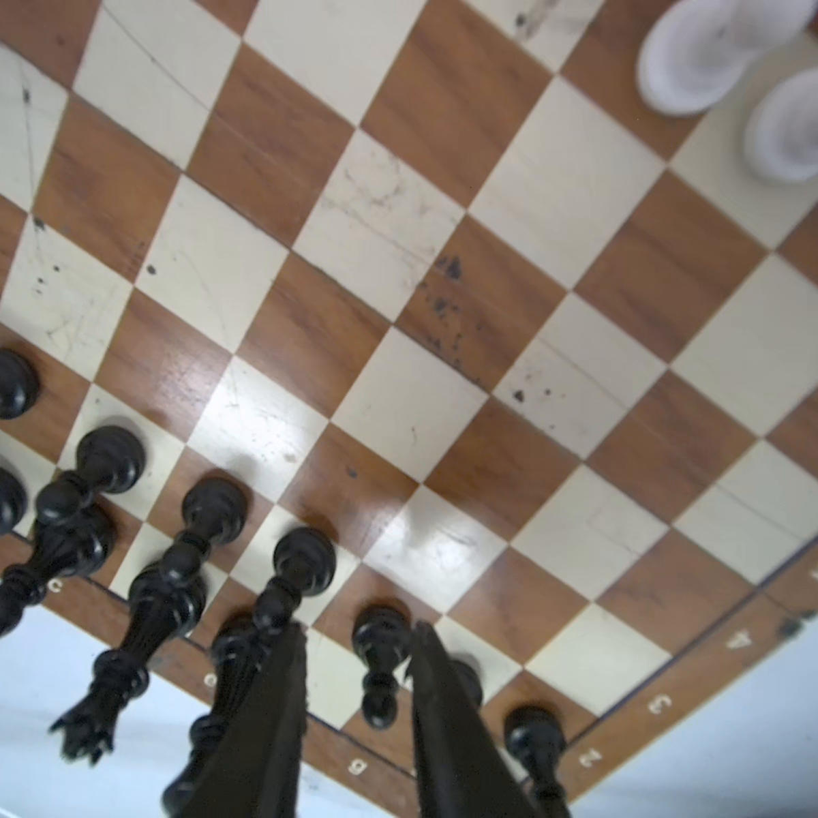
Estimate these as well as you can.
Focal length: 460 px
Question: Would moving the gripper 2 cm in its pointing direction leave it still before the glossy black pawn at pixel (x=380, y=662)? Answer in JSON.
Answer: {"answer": false}

